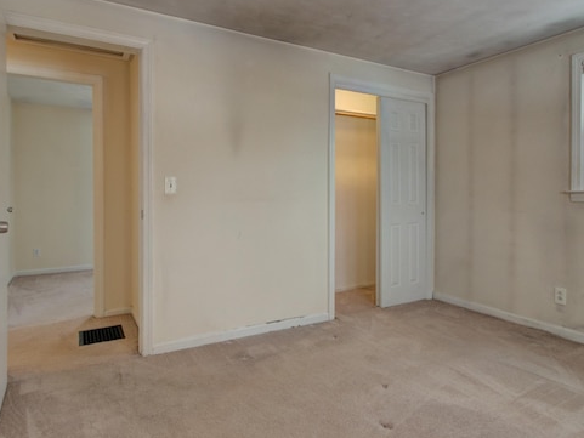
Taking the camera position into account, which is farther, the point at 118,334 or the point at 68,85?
the point at 68,85

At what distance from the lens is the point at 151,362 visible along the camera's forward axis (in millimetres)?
2582

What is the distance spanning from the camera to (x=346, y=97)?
13.8 feet

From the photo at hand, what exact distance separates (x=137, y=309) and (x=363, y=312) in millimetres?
1943

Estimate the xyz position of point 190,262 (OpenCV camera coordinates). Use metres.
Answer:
(-0.72, 0.31, 2.80)

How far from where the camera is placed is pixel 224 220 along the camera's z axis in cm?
290

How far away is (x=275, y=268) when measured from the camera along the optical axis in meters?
3.13

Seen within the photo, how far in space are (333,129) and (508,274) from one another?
6.50 ft

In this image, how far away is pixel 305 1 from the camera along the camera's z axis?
235cm

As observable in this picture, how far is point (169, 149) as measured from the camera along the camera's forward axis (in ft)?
8.80

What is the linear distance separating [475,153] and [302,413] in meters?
2.76

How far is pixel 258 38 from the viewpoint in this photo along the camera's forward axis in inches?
115

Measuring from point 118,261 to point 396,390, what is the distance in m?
2.66

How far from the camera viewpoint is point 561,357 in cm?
252

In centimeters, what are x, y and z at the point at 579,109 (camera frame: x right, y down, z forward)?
(212, -80, 269)

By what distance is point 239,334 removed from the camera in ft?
9.78

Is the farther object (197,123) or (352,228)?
(352,228)

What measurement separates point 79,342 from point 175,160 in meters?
1.52

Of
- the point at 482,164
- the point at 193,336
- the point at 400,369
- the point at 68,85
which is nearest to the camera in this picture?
the point at 400,369

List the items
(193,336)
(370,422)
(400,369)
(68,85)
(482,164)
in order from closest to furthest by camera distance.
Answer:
1. (370,422)
2. (400,369)
3. (193,336)
4. (482,164)
5. (68,85)

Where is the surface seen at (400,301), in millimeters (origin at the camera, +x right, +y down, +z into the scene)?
(1079, 818, 3804)

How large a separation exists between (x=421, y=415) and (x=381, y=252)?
1913 mm

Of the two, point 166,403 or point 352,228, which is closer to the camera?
point 166,403
